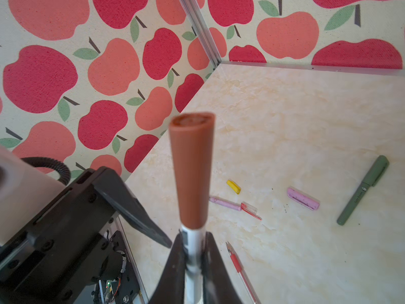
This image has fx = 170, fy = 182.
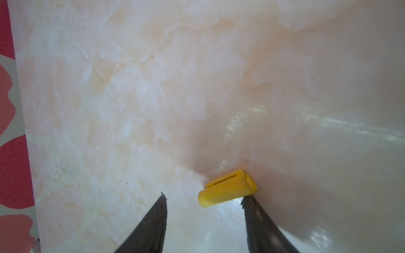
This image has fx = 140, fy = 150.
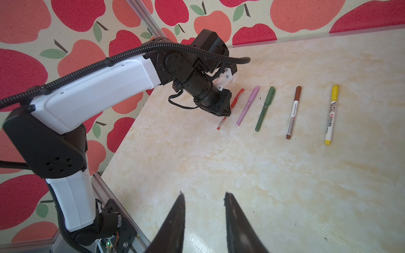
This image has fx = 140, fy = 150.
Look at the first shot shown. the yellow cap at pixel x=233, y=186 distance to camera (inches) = 16.9
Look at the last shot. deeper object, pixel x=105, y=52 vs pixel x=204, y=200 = pixel x=105, y=52
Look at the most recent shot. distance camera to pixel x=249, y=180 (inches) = 13.7
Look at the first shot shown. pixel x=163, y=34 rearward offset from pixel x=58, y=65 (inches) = 6.2
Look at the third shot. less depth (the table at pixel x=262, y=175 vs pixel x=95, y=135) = table at pixel x=262, y=175
